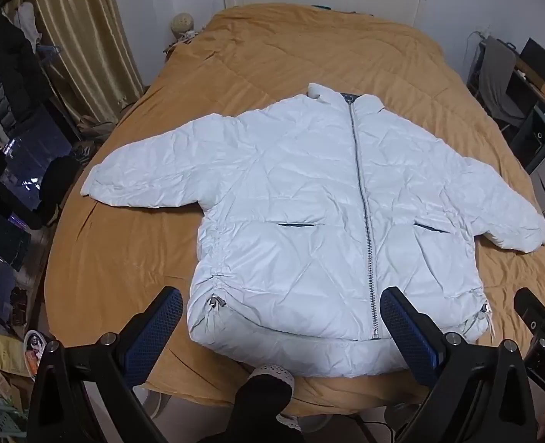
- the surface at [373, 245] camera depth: 39 centimetres
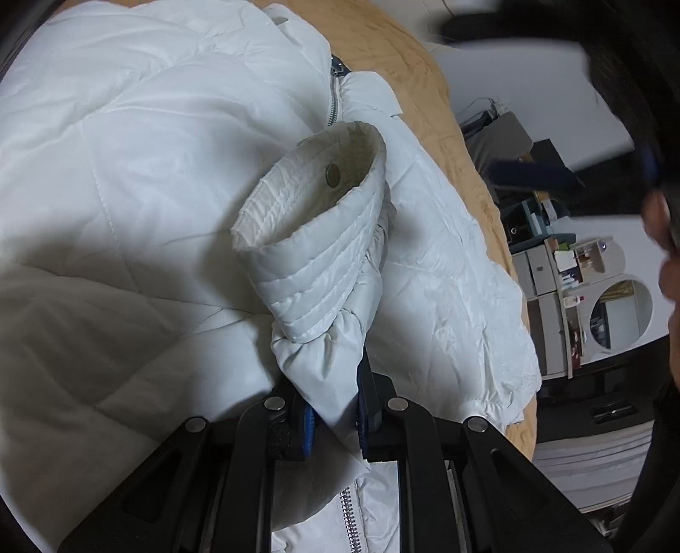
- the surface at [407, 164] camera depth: 25 centimetres
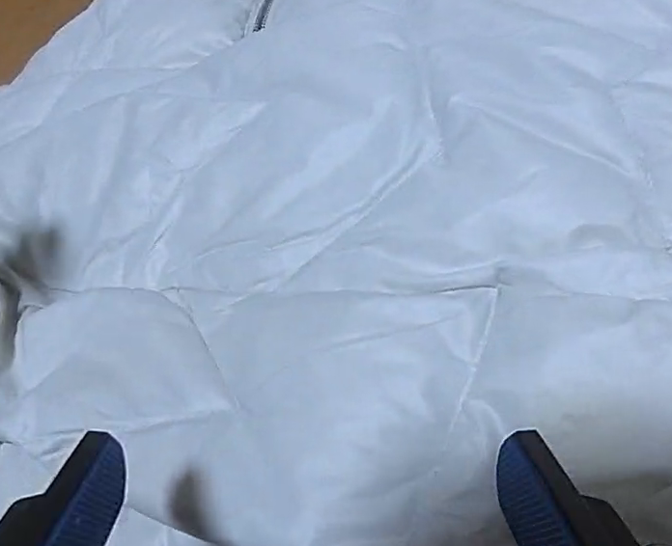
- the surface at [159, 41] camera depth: 36 centimetres
